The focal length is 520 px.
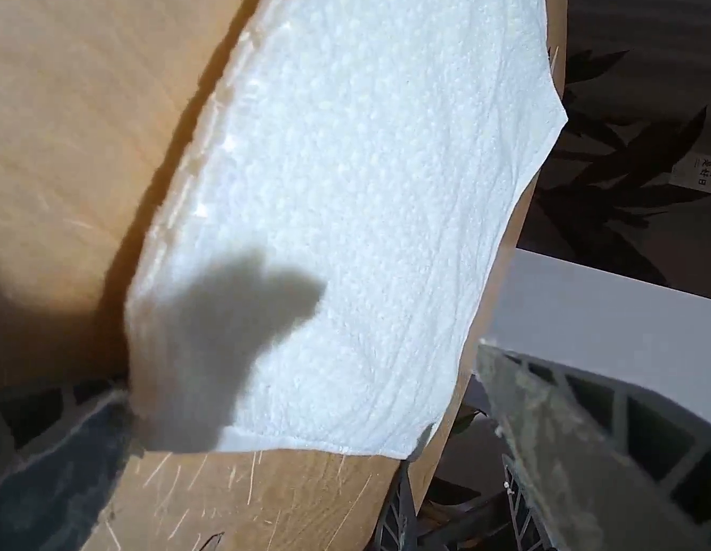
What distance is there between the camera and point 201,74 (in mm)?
103

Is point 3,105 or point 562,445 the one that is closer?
point 3,105

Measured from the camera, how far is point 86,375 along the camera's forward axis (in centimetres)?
10.1

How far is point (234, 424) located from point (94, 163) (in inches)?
3.35

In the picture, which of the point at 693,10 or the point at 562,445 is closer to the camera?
the point at 562,445

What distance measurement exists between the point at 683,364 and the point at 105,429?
2.619ft

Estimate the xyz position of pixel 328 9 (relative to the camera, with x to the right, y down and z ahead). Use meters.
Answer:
(-0.006, -0.065, 0.120)

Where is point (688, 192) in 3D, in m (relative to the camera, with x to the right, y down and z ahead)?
(0.708, -0.164, 1.066)

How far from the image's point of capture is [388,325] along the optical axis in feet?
0.767

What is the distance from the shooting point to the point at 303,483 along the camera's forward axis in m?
0.224

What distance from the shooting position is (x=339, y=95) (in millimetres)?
137

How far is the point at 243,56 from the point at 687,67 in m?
1.326

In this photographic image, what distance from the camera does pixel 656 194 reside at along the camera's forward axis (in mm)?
1096

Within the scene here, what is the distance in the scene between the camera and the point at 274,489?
0.660ft

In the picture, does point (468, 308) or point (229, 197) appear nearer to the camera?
point (229, 197)

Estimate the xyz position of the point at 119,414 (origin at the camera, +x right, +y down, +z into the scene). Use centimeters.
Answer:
(-4.0, 2.5, 8.7)

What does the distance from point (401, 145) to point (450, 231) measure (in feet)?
0.330

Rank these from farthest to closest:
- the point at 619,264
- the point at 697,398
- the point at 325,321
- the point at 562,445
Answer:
the point at 619,264 > the point at 697,398 > the point at 325,321 > the point at 562,445

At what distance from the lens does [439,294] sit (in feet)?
0.973

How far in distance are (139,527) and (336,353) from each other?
85mm

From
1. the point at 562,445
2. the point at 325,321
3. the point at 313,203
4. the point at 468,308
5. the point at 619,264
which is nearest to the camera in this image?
the point at 562,445

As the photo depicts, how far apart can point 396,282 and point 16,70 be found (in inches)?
6.84

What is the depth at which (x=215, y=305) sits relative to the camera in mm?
119
